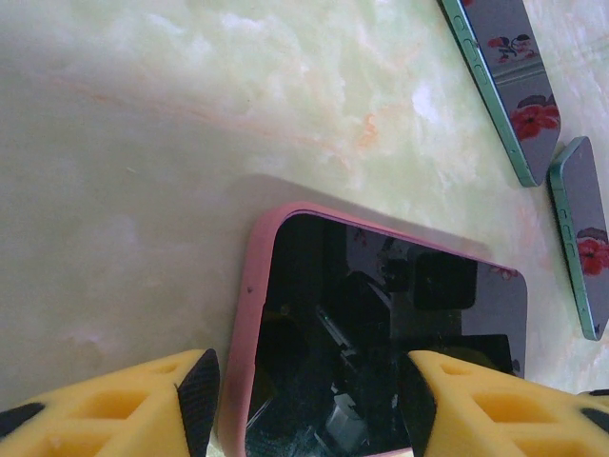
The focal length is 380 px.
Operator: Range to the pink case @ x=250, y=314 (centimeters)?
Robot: That's 9.7cm.
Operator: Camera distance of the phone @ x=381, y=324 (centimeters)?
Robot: That's 12.4cm.
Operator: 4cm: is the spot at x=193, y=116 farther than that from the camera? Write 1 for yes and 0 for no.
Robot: 1
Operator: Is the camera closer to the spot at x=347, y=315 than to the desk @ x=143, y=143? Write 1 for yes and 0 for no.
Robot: 0
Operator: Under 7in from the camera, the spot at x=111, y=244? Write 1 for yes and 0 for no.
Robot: 1
